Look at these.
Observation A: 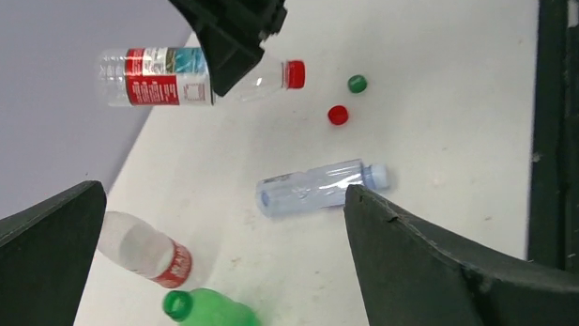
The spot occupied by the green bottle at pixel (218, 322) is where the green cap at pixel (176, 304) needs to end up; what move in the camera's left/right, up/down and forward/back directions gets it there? right: 4.3 cm / down: 2.7 cm / forward: 1.8 cm
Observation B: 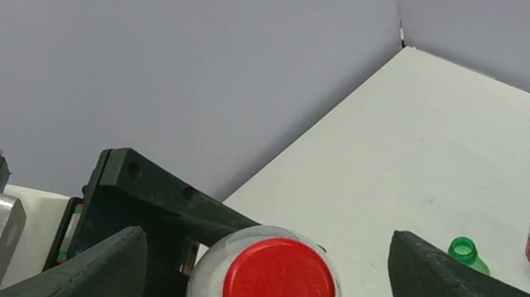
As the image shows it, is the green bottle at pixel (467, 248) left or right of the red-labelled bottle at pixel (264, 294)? right
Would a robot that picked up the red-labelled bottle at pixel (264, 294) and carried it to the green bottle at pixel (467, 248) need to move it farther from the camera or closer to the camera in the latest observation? farther
